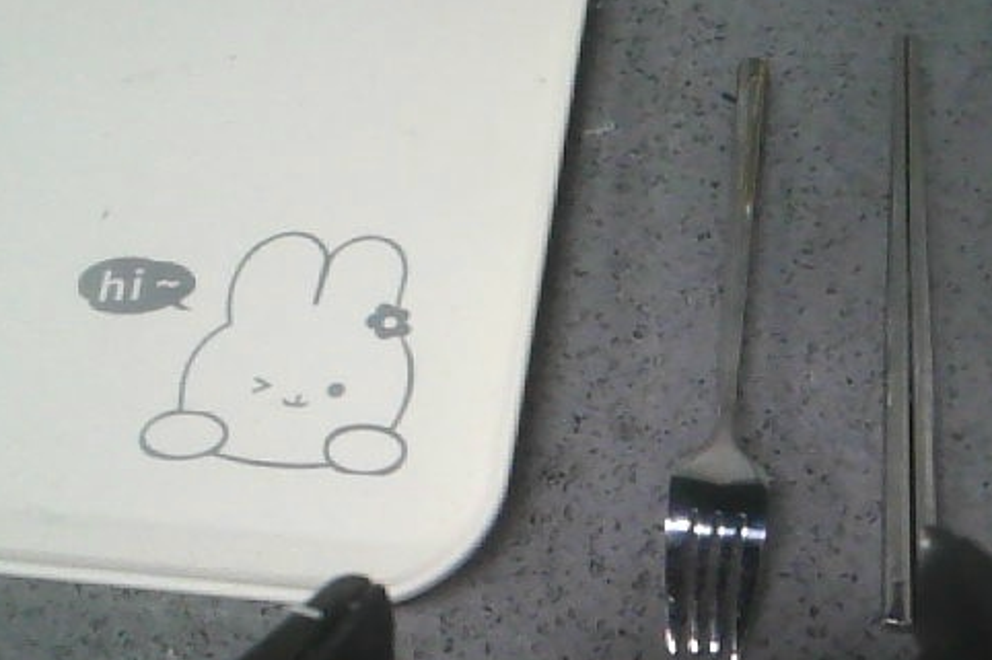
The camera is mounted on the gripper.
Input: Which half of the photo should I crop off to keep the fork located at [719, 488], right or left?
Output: left
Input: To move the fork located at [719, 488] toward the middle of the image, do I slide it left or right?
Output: left
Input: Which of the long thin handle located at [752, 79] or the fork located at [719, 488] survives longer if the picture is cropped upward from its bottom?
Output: the long thin handle
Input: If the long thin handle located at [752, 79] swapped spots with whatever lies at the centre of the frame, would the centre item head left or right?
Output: right
